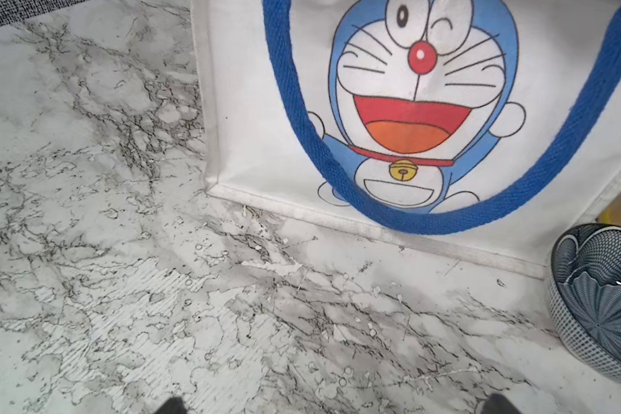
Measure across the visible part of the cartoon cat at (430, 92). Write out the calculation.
True span ≈ 12.7 cm
Endpoints: (330, 60), (524, 122)
Span in the image = √((524 − 330)² + (122 − 60)²) = 204 px
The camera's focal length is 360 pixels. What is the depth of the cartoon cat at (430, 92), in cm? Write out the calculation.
Depth = focal length × true span ÷ span in the image = 360 × 12.7 ÷ 204 = 22.4 cm
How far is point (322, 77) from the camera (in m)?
0.23
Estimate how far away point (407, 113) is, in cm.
23.3
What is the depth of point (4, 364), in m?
0.23
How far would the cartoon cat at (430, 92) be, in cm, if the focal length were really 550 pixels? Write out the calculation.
Depth = focal length × true span ÷ span in the image = 550 × 12.7 ÷ 204 = 34.2 cm
